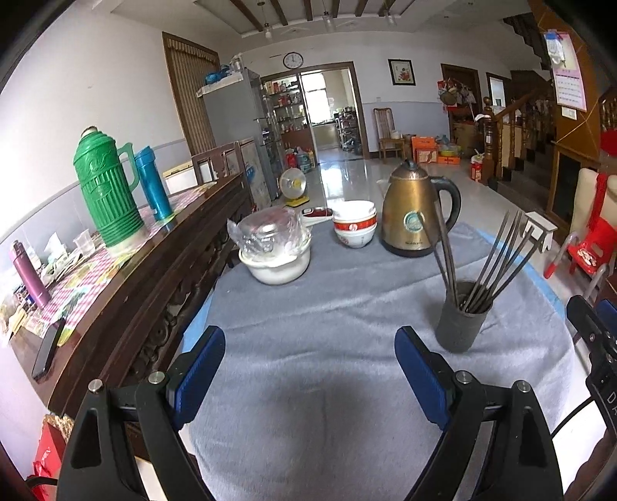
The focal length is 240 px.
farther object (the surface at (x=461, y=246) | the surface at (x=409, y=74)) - The surface at (x=409, y=74)
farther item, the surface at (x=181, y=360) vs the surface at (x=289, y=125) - The surface at (x=289, y=125)
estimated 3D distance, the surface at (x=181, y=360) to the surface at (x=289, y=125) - 4.75 meters
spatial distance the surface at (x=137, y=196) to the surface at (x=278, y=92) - 3.61 meters
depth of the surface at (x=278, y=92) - 3.59 meters
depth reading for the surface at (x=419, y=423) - 0.25 meters
